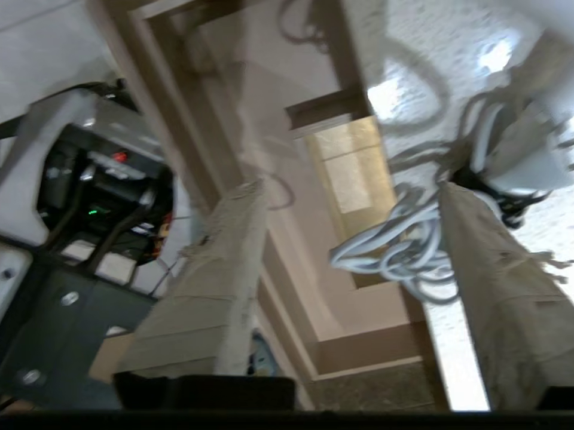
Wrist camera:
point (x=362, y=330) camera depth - 112.0cm
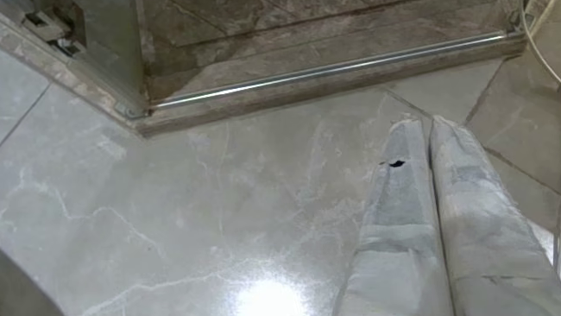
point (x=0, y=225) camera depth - 91.7cm
